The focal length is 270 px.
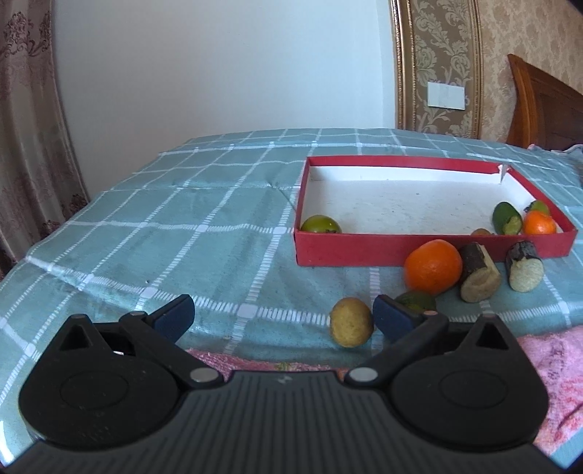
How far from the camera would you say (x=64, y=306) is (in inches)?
7.33

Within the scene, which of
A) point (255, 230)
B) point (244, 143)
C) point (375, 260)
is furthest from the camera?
point (244, 143)

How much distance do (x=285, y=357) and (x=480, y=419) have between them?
128 millimetres

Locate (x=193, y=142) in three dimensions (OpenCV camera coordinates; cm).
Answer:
(-24.8, -24.2, 68.9)

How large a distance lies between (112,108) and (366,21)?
93.8 centimetres

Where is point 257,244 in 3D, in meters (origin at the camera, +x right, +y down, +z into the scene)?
(-0.025, 0.013, 0.255)

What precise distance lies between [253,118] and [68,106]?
74.9cm

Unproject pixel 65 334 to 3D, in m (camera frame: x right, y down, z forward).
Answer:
(-0.072, 0.034, 0.063)

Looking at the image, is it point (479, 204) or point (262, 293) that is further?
point (479, 204)

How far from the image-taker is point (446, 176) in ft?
1.09

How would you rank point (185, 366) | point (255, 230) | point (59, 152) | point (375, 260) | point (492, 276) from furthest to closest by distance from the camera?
point (59, 152) → point (255, 230) → point (375, 260) → point (492, 276) → point (185, 366)

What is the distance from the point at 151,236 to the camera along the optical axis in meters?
0.28

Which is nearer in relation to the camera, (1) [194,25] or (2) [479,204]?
(2) [479,204]

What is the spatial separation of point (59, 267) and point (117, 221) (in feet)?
0.36

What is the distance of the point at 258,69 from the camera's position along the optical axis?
76.6cm

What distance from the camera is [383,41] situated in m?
0.70

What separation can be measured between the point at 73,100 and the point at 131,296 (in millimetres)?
1005

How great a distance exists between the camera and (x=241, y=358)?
0.14 m

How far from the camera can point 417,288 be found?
6.48 inches

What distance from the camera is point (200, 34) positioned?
0.68 meters

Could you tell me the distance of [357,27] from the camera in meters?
0.70

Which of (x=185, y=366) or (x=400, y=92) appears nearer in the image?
(x=185, y=366)

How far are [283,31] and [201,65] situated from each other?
11.38 inches
